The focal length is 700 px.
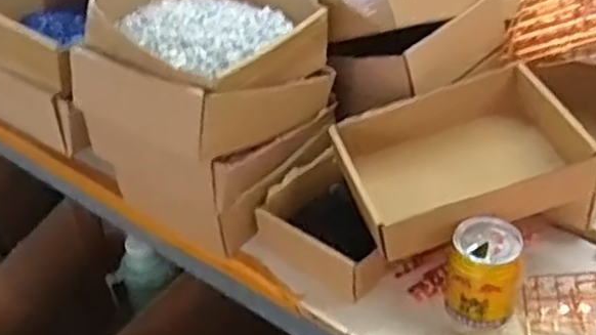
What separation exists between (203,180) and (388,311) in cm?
22.1

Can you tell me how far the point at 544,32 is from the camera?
0.824m

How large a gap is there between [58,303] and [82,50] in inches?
27.39

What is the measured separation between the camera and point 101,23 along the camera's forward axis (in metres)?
0.680

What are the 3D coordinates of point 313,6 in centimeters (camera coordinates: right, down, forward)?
(1.7, -17.6, 76.8)

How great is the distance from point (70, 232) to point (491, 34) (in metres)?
0.823

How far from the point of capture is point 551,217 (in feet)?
2.433

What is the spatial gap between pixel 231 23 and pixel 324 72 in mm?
113

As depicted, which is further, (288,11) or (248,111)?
(288,11)

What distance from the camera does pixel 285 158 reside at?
74.5 cm

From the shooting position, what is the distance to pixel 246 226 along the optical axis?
733 millimetres

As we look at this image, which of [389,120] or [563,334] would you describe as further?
[389,120]

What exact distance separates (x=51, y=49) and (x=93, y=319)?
694mm

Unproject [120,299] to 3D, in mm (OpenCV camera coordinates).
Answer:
(-347, 257, 1346)

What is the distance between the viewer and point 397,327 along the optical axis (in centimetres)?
66.9

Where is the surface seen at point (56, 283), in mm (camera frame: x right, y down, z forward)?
(-440, 211, 1254)

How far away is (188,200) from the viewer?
722 millimetres

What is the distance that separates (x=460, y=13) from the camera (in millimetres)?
809

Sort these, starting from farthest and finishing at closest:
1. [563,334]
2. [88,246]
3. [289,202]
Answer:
1. [88,246]
2. [289,202]
3. [563,334]

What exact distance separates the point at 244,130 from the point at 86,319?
30.05 inches

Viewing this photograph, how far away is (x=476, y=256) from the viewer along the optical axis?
625mm

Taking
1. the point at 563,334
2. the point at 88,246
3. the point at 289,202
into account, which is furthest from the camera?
the point at 88,246

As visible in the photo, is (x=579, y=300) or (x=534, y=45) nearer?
(x=579, y=300)
